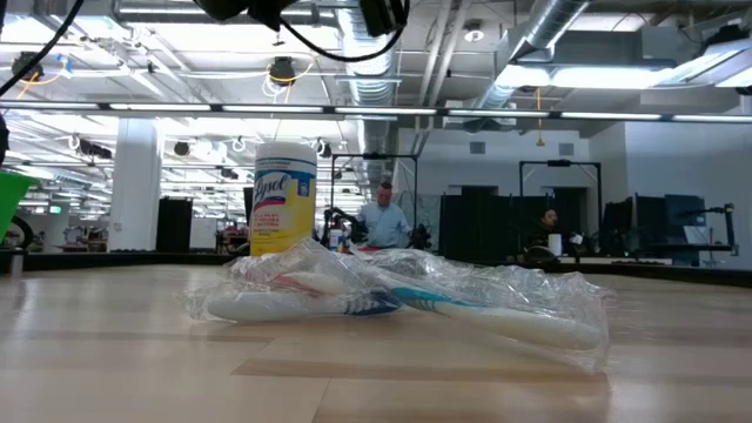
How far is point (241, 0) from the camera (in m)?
0.41
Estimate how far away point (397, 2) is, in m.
0.38
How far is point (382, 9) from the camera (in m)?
0.34
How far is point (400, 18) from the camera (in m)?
0.36
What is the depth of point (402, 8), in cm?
38.2
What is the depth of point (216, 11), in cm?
40.8
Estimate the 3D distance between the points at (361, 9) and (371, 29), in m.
0.02
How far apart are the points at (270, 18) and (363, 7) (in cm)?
11.6
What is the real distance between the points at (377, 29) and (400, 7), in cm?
5.6
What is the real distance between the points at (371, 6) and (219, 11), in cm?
18.0
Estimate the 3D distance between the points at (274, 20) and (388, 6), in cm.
12.8
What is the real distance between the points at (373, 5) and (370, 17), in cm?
1.0
